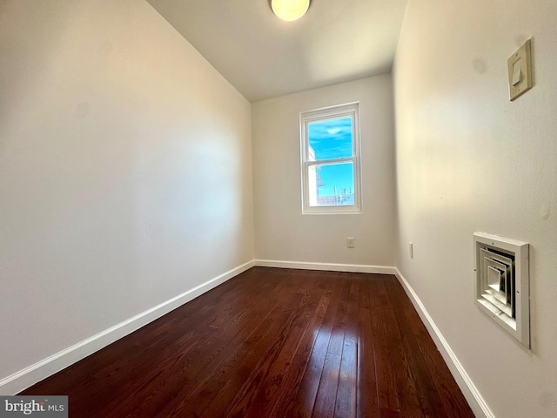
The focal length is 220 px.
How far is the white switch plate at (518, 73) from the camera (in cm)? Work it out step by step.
Opposite edges: (530, 38), (510, 100)
Physical span ≈ 17.2 cm
Apparent span = √((530 - 510)² + (100 - 38)²) = 65 px
Distance = focal length × physical span / apparent span = 220 × 17.2 / 65 = 58.2 cm
